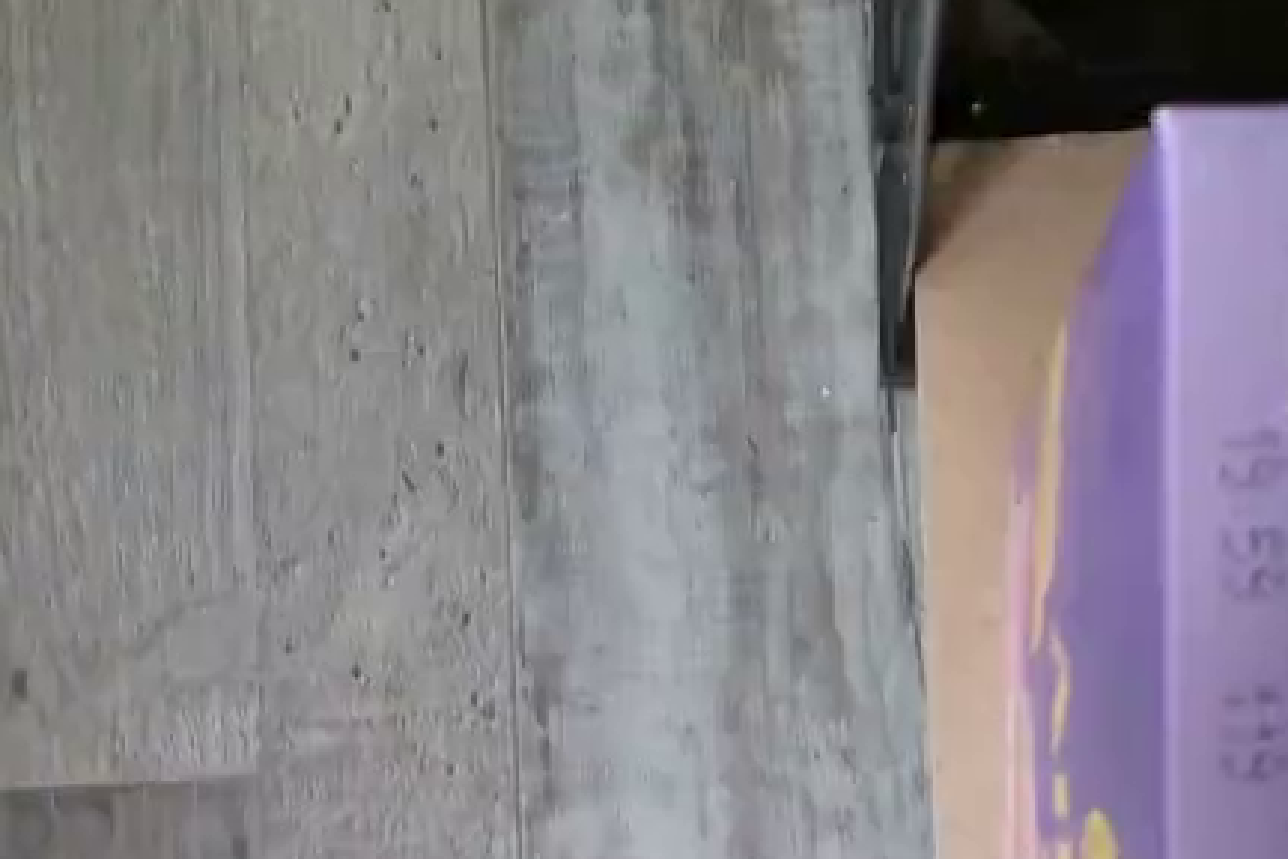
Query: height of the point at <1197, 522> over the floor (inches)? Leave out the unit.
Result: 10.7
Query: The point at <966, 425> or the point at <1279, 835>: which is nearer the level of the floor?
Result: point at <966, 425>
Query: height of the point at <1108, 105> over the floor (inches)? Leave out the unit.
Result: 3.0
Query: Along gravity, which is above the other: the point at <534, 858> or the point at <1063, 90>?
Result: point at <1063, 90>
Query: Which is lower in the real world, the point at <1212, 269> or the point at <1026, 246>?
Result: point at <1026, 246>
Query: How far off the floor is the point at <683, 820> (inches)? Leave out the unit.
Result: 0.0
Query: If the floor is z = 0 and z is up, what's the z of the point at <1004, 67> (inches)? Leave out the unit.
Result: 3.1
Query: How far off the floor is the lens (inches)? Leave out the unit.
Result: 15.7
